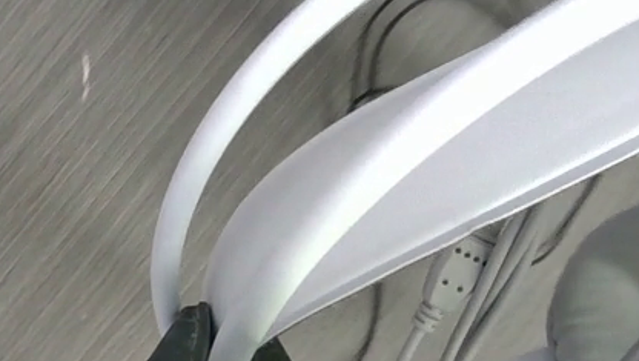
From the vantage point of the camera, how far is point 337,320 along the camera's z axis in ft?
1.231

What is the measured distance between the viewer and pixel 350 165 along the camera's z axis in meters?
0.101

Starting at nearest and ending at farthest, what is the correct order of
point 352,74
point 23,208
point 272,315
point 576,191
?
point 272,315 < point 23,208 < point 352,74 < point 576,191

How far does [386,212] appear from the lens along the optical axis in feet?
0.376

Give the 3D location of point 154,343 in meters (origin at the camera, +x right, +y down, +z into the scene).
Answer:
(-0.090, 0.089, 0.348)

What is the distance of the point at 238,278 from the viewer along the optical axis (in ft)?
0.365

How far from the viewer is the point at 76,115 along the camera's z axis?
0.340 meters

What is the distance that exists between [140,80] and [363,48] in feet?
0.404

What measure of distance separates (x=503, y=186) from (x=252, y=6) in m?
0.276

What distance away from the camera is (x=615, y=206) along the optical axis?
1.385 ft

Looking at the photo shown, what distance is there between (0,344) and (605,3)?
0.330 m

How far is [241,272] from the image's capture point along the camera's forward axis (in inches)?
4.39

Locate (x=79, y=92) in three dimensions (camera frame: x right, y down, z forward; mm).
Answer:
(-126, -46, 340)

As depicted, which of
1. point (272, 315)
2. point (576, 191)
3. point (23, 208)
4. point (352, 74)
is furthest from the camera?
point (576, 191)

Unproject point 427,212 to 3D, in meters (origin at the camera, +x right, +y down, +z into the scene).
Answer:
(0.018, 0.006, 0.115)

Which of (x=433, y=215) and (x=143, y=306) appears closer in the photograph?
(x=433, y=215)

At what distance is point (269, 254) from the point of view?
105 mm

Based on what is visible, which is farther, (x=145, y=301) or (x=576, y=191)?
(x=576, y=191)

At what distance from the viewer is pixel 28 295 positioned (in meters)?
0.331

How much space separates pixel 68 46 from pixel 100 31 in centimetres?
1.9

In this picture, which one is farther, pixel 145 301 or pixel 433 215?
pixel 145 301

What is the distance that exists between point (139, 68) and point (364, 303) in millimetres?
180

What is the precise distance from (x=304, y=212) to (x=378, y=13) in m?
0.296
